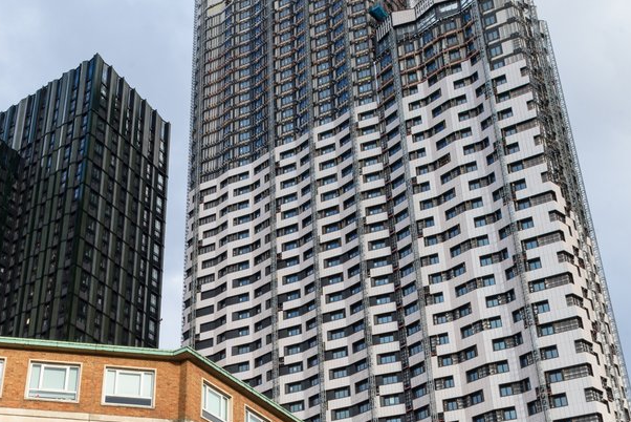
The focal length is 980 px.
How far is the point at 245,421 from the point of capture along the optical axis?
47.2 metres

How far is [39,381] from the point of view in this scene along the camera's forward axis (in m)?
43.4

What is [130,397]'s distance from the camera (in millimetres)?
43889

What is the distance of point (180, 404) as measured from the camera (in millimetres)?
43860

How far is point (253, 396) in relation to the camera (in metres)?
48.5

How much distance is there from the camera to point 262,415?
159 ft

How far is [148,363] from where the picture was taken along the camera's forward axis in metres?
44.9

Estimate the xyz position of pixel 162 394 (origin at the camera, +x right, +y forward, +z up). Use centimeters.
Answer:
(-686, 4408, -819)

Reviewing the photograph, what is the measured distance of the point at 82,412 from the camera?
42.8 metres

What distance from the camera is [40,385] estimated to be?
43.3 m
